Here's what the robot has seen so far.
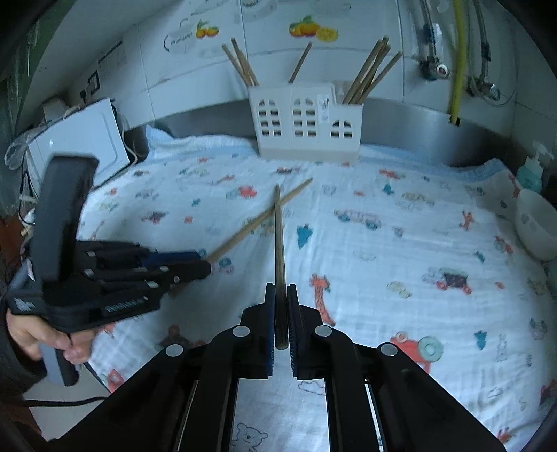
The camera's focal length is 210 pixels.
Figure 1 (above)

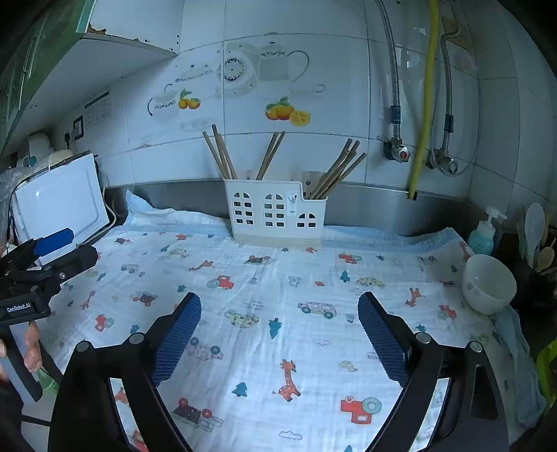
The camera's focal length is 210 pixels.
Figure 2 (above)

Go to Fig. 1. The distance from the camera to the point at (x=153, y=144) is 50 cm.
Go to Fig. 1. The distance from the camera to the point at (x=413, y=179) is 29 cm.
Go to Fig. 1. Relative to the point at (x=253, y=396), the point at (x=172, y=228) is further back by 14 cm.
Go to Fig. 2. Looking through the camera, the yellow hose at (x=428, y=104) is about 30 cm away.
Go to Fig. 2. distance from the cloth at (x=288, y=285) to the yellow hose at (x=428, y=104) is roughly 46 cm
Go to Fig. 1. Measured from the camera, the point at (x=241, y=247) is 22 cm away.
